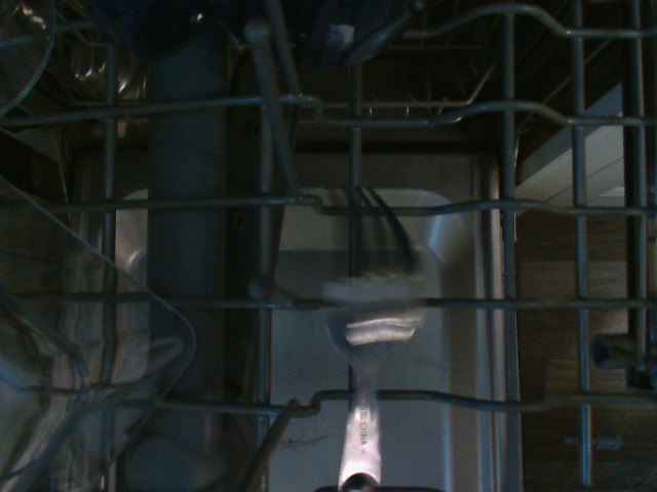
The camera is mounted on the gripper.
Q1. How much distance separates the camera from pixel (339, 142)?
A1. 0.474 m.

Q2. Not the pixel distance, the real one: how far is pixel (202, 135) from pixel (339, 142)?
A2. 0.294 m.

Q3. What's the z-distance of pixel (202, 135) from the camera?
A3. 0.187 m.

